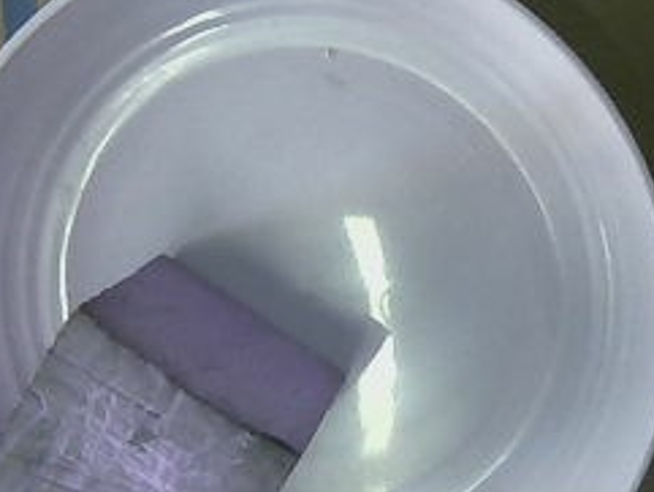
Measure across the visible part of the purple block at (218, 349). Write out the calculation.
Real size ~ 6.3 cm
Endpoints: (119, 283), (322, 419)
Apparent size = sqrt((322 - 119)**2 + (419 - 283)**2) = 244 px
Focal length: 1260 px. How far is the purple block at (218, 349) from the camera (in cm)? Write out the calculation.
Depth = focal length * real size / apparent size = 1260 * 6.3 / 244 = 32.5 cm
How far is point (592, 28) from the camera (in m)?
0.330
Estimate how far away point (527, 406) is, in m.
0.344
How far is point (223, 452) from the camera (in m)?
0.295
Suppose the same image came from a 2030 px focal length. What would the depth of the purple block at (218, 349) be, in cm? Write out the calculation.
Depth = focal length * real size / apparent size = 2030 * 6.3 / 244 = 52.4 cm
